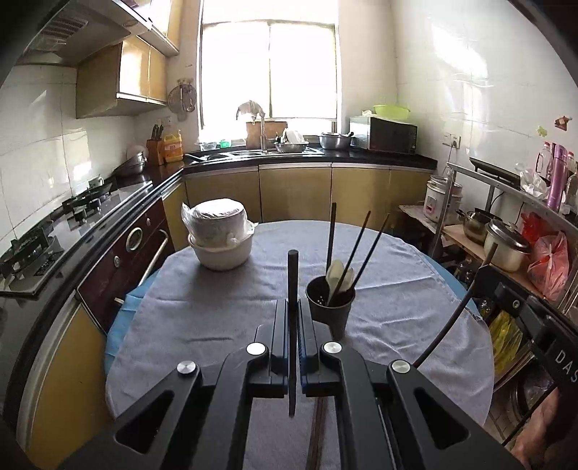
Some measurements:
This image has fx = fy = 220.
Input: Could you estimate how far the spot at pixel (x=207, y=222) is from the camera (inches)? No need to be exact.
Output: About 19 in.
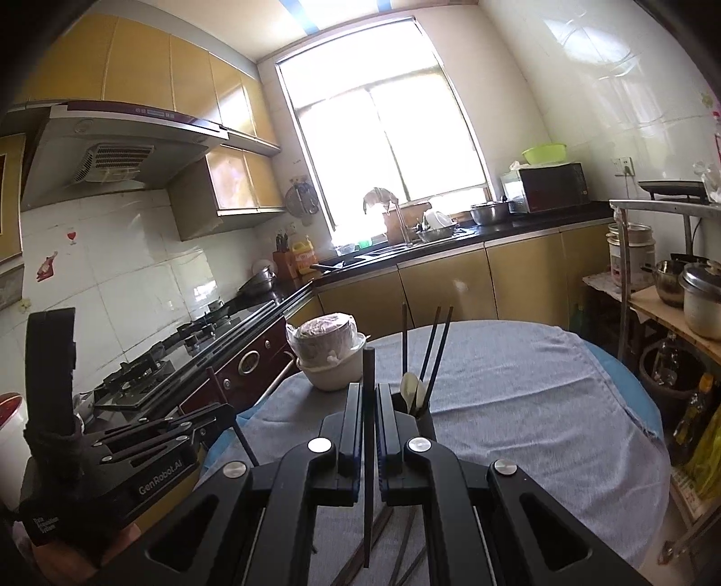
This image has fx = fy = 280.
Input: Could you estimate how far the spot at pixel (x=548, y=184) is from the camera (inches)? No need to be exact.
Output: About 44 in.
